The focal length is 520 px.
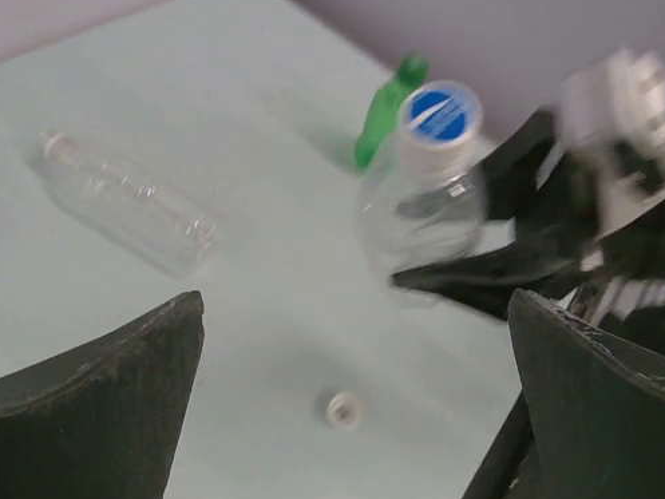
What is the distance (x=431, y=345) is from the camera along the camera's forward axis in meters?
0.550

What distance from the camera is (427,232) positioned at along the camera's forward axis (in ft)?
0.824

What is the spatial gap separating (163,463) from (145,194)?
489 mm

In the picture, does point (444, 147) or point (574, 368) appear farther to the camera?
point (444, 147)

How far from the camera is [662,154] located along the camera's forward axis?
19.0 centimetres

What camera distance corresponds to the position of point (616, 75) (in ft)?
0.659

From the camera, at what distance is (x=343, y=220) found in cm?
61.5

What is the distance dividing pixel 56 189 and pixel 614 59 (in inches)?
20.82

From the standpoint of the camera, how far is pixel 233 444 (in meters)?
0.455

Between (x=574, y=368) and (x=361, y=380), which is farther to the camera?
(x=361, y=380)

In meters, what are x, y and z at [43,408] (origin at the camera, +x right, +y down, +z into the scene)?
(-0.042, 0.023, 0.078)

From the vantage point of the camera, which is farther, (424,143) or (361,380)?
(361,380)

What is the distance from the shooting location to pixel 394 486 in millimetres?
464

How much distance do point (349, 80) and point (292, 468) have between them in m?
0.536

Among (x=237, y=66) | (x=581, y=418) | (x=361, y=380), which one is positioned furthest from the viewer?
(x=237, y=66)

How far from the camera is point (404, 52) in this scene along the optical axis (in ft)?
2.757

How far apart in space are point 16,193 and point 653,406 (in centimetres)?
60.0

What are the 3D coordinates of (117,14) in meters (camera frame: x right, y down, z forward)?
(-0.295, -0.323, 0.724)

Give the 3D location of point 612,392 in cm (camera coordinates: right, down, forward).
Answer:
(4.8, 2.5, 8.7)

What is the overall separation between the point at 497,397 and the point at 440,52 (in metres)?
0.532

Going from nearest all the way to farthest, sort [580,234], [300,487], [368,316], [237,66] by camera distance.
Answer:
[580,234] → [300,487] → [368,316] → [237,66]

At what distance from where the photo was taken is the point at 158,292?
0.517 m

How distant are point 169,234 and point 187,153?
11.8 cm
